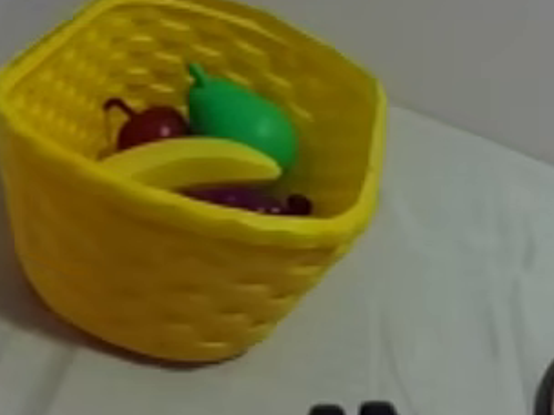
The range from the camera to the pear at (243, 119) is 44.2 cm.
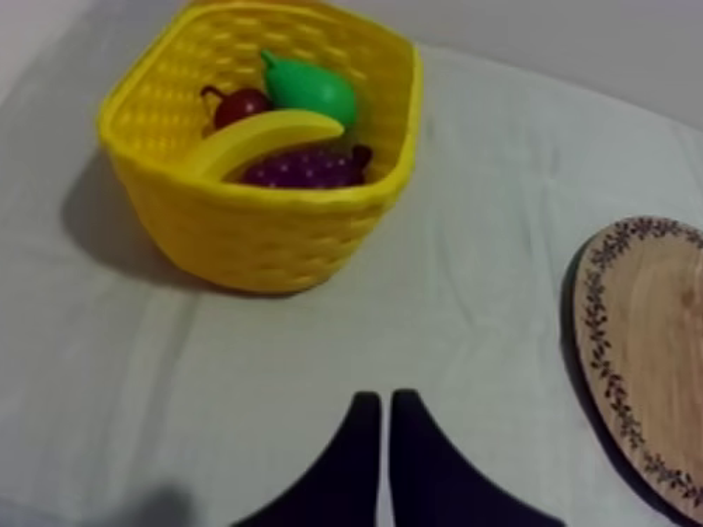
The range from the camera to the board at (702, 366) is 37.5 cm.
